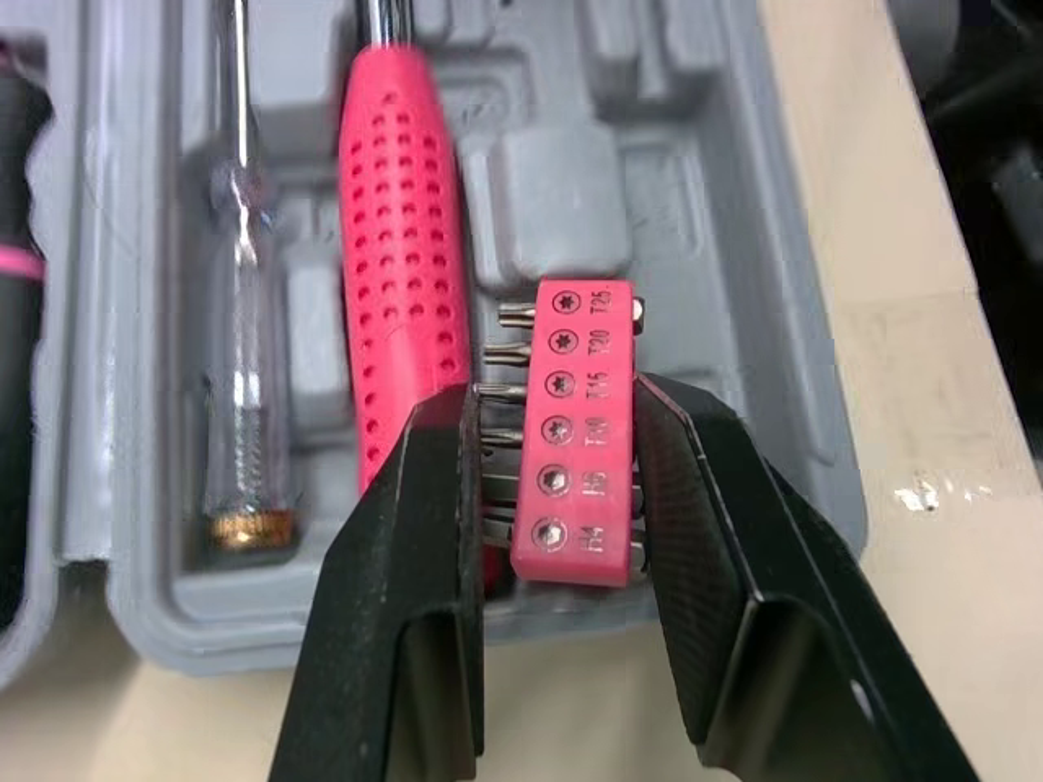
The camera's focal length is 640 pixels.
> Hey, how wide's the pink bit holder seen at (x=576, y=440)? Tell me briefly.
Roughly 16 mm.
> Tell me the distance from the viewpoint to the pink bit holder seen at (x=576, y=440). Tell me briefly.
That's 92 mm.
